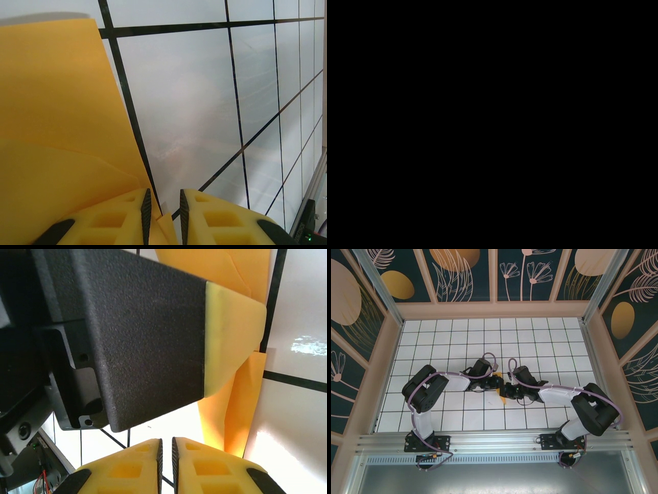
[request] depth from camera for the paper @ (x=233, y=412)
Options: 11.2cm | 7.9cm
[reply] 11.2cm
[request] What depth would a depth sensor at the camera report for the spot at pixel (x=89, y=450)?
Options: 15.7cm | 25.2cm | 40.4cm
[reply] 25.2cm
[request] Distance between the paper @ (x=233, y=412) and the spot at pixel (x=38, y=444) please
Options: 78.9cm | 39.9cm
[reply] 39.9cm
[request] 3.4cm: is the spot at pixel (x=225, y=473) farther than that from the camera?
Options: Yes | No
[reply] Yes
